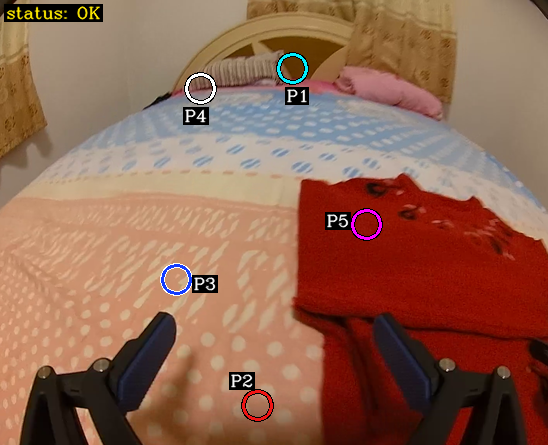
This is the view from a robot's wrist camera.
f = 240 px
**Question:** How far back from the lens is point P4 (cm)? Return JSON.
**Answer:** {"estimate_cm": 124.0}

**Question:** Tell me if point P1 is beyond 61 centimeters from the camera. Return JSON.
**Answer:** {"estimate": true}

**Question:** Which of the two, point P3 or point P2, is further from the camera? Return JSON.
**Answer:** {"estimate": "point P3"}

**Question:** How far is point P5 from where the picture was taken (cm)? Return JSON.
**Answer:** {"estimate_cm": 21.9}

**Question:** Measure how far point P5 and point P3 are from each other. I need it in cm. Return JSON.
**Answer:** {"estimate_cm": 18.1}

